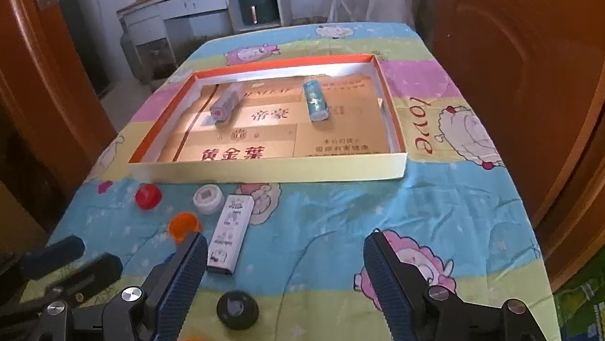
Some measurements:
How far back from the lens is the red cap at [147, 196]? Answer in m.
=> 0.279 metres
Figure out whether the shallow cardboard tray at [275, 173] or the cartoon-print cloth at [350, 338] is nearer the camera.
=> The cartoon-print cloth
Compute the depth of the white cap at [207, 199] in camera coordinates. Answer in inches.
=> 10.3 inches
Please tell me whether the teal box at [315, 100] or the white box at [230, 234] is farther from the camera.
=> The teal box
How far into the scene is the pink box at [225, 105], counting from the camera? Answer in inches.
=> 14.5 inches
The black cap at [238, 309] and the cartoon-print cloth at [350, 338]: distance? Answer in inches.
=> 3.2 inches
